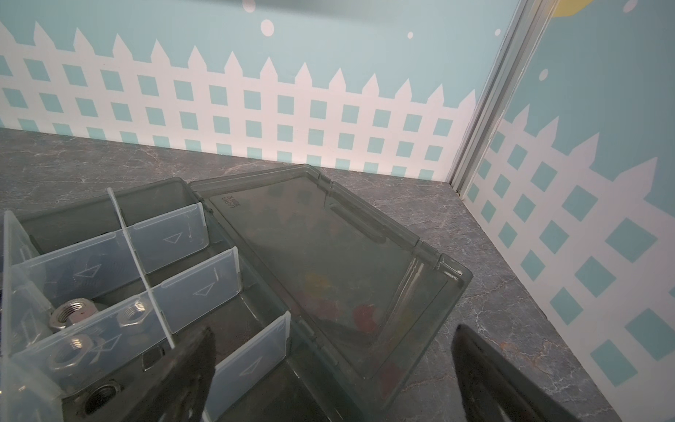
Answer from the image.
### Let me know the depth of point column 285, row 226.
About 32 cm.

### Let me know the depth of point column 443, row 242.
About 34 cm.

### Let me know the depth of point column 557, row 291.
About 31 cm.

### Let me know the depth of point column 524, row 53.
About 38 cm.

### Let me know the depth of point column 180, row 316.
About 20 cm.

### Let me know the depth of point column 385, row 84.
About 43 cm.

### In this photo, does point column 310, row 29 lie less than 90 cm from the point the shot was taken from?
Yes.

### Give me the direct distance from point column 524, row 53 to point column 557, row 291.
About 33 cm.

